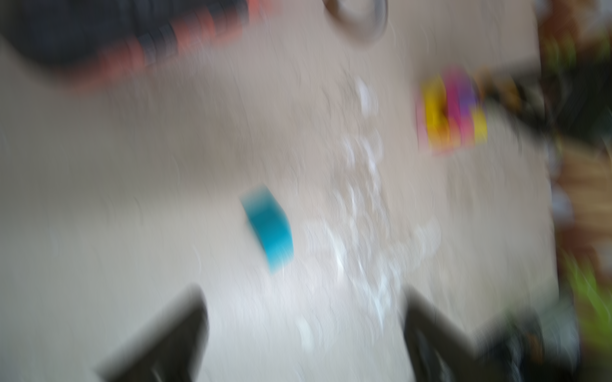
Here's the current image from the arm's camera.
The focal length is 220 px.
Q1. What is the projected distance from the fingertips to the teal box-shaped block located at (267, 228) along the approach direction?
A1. ~10.0 cm

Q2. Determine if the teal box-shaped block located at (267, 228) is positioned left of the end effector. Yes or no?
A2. Yes

